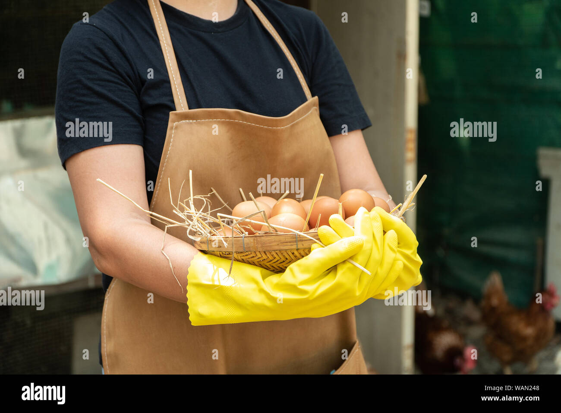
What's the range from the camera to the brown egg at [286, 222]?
99.5 cm
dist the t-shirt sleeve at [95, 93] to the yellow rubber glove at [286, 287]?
34.2 cm
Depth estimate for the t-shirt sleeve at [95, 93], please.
102.2 cm
